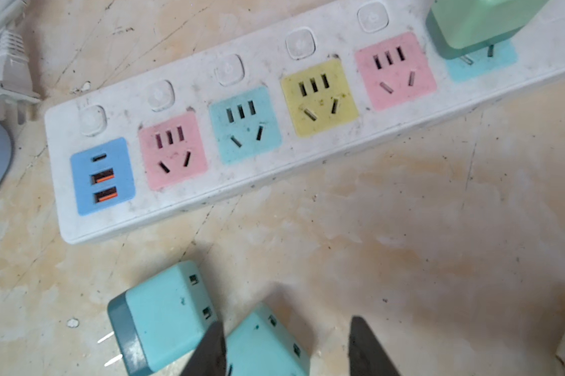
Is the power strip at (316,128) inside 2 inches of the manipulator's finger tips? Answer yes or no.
no
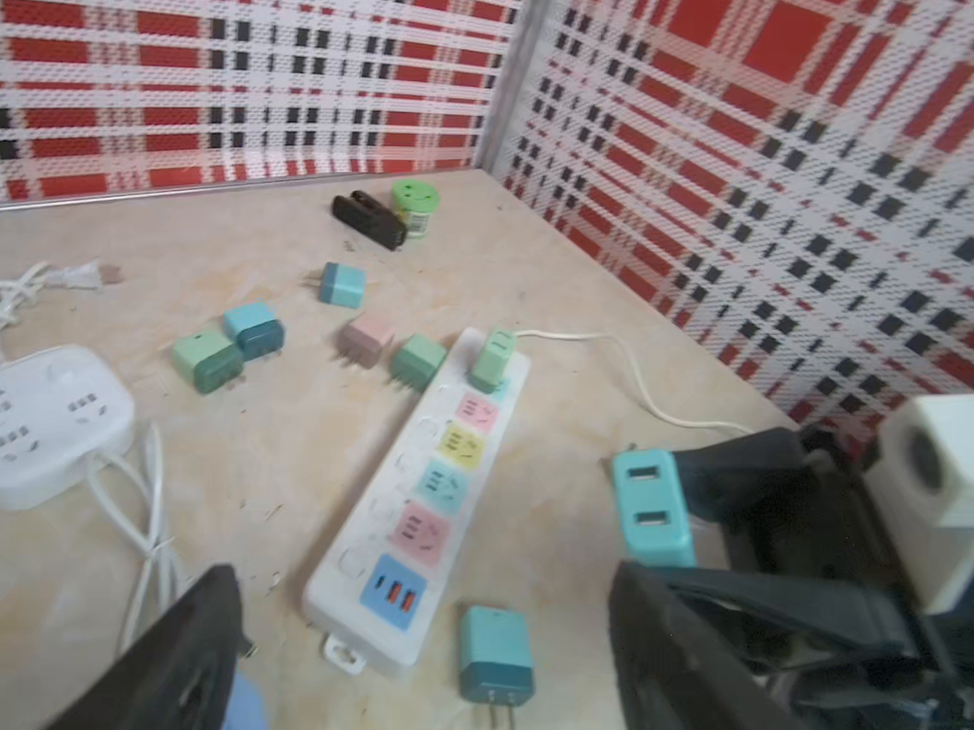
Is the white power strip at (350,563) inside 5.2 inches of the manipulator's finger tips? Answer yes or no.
no
